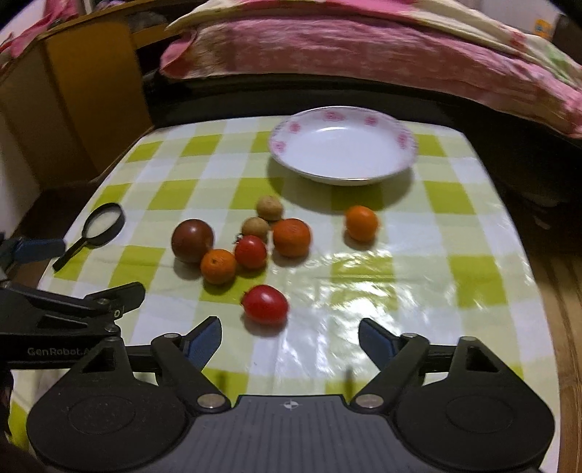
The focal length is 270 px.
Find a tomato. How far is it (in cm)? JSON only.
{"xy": [265, 306], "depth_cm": 19.2}
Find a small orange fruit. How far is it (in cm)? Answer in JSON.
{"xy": [291, 234], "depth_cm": 22.7}
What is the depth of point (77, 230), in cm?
28.5
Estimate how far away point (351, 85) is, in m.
0.355
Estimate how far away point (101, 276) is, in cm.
23.9
